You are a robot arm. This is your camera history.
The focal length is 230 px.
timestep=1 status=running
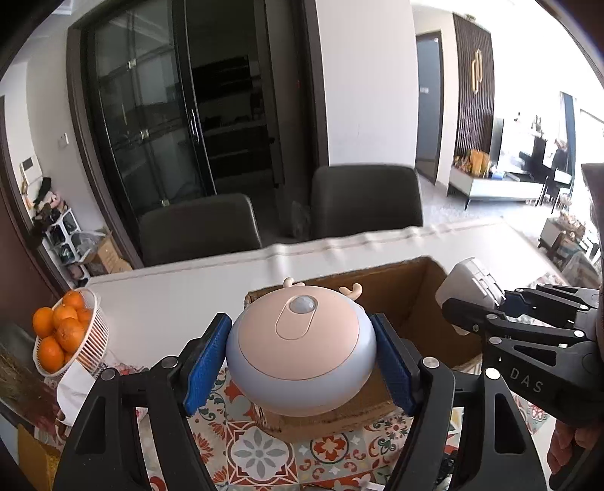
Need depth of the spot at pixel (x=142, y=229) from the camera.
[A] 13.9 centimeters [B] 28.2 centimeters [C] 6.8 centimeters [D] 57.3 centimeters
D
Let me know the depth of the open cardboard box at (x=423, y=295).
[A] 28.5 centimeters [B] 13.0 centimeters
A
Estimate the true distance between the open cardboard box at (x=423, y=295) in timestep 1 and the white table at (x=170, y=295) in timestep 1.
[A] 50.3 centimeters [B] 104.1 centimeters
A
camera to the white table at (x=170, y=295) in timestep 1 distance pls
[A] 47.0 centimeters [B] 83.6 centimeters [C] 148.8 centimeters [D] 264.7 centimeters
A
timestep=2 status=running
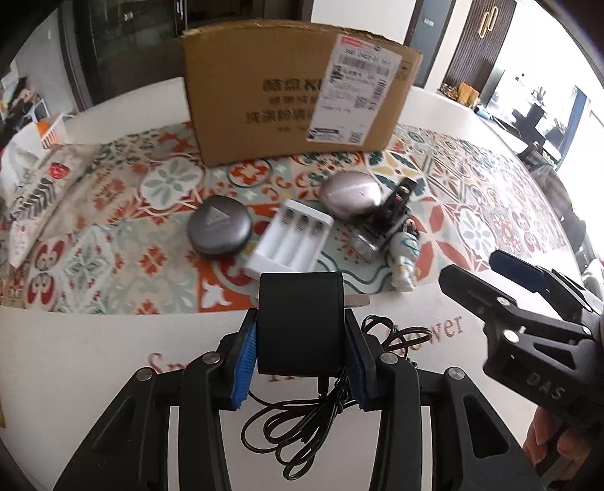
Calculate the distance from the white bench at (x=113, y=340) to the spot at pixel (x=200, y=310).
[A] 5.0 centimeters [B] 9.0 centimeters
B
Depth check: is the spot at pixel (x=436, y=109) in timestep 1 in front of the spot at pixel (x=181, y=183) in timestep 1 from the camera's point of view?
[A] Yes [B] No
B
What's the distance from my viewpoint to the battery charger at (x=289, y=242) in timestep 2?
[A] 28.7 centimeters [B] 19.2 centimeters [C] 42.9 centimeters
B
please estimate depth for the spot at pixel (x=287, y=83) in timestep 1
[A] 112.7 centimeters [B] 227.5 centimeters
A
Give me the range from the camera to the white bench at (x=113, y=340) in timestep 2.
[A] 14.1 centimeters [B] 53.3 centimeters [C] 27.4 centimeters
A
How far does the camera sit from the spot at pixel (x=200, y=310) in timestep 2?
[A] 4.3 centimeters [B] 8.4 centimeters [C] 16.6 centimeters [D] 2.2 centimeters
C
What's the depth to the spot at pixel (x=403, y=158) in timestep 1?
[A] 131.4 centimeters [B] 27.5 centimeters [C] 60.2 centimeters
A
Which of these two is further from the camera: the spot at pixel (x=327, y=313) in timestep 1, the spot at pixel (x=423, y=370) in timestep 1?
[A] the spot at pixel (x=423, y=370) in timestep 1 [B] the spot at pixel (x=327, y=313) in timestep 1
B
